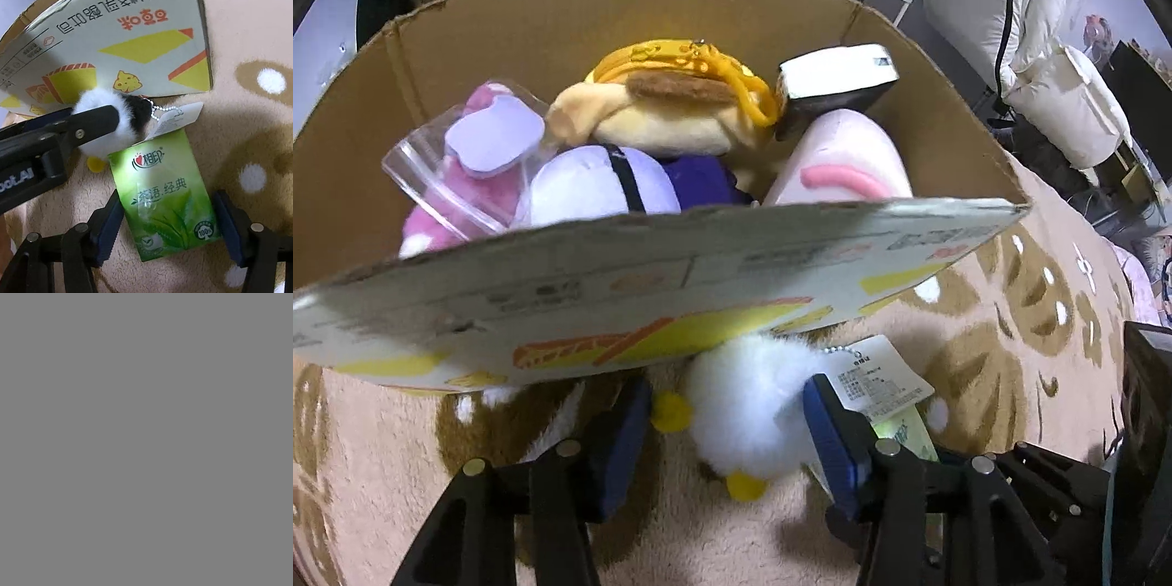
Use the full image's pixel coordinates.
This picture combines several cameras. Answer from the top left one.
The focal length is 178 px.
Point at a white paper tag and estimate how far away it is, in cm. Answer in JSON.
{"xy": [176, 122], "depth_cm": 12.8}
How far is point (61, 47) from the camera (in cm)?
8.3
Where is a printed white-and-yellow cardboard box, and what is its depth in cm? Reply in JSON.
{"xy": [124, 42], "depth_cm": 8.8}
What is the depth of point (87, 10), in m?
0.06
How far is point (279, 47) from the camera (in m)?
0.13
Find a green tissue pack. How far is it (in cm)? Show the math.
Pixel: (167, 195)
Endpoints: (124, 210), (203, 182)
Apparent span = √((203 - 124)² + (210 - 182)²) = 84 px
Actual span ≈ 5.0 cm
Depth = focal length × actual span / apparent span = 178 × 5.0 / 84 = 10.6 cm
